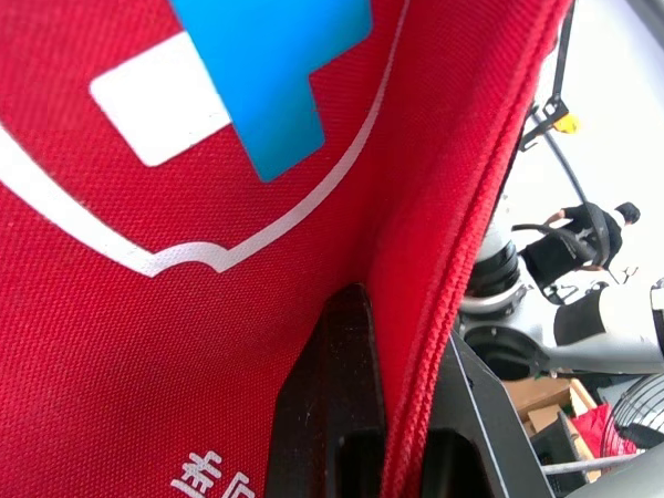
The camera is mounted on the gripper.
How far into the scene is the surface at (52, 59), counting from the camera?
2.5 in
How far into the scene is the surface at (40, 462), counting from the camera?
3.3 in
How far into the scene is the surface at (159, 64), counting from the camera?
2.6 in
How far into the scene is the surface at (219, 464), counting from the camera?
3.8 in
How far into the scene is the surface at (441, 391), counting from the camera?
2.4 in
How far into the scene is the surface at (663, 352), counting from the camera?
11.6 in
